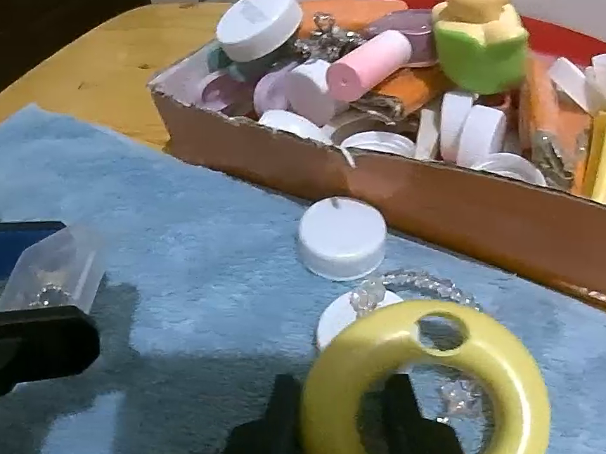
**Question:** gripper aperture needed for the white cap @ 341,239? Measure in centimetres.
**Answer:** 3 cm.

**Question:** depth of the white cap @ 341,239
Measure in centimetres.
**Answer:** 15 cm.

